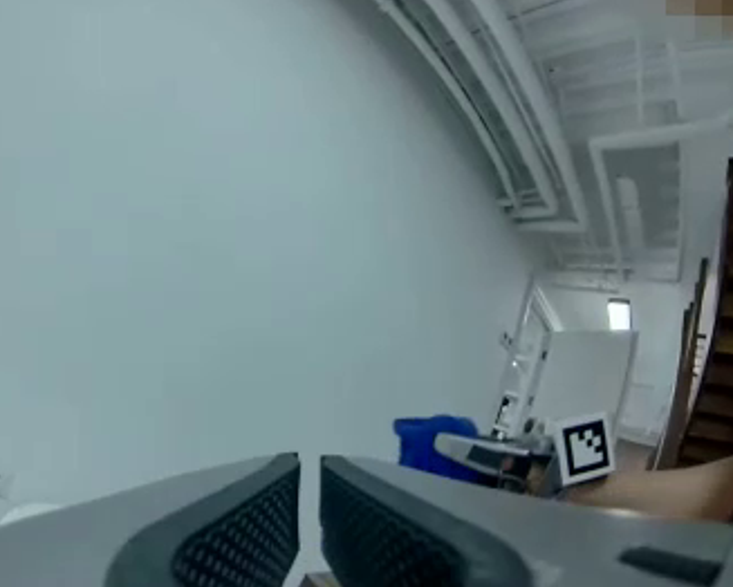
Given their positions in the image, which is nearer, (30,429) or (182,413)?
(30,429)

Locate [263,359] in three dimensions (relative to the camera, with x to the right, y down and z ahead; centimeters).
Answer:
(-32.5, 21.3, 102.8)

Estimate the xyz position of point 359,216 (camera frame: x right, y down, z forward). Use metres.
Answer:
(-0.022, -0.300, 1.294)

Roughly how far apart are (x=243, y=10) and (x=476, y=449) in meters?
1.312

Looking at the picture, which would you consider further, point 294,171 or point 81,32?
point 294,171

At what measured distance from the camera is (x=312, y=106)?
1093 millimetres

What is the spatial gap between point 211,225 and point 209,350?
0.365 meters

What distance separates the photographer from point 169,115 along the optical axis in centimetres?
75.2

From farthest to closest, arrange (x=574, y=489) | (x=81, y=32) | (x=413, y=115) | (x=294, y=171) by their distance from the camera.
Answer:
(x=413, y=115) > (x=294, y=171) > (x=81, y=32) > (x=574, y=489)

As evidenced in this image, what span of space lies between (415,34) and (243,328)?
1.357 metres

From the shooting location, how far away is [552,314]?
3.394 metres

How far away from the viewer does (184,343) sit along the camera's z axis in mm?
841

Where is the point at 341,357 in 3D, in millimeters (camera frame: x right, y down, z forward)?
(-91, 246, 1279)

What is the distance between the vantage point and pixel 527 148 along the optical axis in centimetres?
170.8

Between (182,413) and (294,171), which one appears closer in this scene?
(182,413)

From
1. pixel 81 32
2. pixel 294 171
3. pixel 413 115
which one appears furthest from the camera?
pixel 413 115

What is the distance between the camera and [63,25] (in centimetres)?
49.8

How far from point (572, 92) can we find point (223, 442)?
2.287 m

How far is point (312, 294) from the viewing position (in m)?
1.153

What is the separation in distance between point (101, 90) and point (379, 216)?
3.467 ft

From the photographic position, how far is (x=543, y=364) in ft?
11.125

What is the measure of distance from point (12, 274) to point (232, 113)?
743 millimetres

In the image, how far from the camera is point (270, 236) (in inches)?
39.99
